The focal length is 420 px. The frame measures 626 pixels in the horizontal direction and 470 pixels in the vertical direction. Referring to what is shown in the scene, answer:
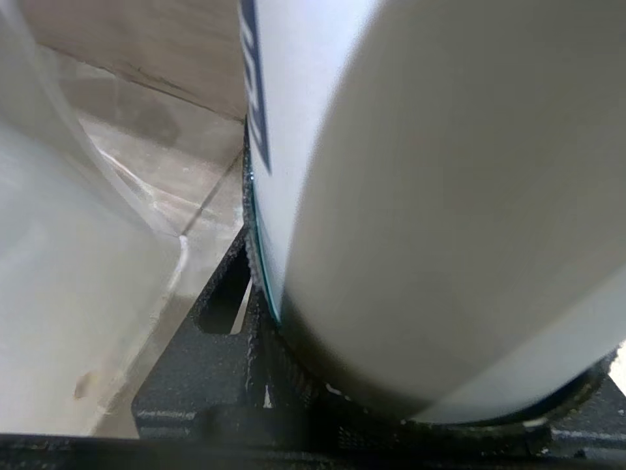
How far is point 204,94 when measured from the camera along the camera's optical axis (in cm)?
44.1

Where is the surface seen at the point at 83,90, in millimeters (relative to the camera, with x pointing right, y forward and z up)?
(-250, 460, 158)

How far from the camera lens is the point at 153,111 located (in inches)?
17.83

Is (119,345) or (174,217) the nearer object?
(119,345)

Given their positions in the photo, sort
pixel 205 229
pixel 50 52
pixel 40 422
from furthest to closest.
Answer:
pixel 50 52 > pixel 205 229 > pixel 40 422

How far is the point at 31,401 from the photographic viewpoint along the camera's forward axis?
244mm

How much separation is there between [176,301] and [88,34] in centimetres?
30.0

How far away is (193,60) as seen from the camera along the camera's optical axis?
0.412 meters

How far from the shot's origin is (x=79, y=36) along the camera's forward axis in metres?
0.442

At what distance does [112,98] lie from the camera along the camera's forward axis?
1.498ft

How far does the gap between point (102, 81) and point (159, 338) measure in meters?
0.304

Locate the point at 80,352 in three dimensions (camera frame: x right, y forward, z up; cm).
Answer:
(-15.1, 27.2, -7.6)

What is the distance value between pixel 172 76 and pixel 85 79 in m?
0.107

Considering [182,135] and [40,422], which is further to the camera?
[182,135]

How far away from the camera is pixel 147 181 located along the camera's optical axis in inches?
16.17

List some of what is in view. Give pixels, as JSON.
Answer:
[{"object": "white bottle", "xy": [469, 196]}]

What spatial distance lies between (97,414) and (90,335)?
5.9 cm

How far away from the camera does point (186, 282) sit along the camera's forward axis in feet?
1.181
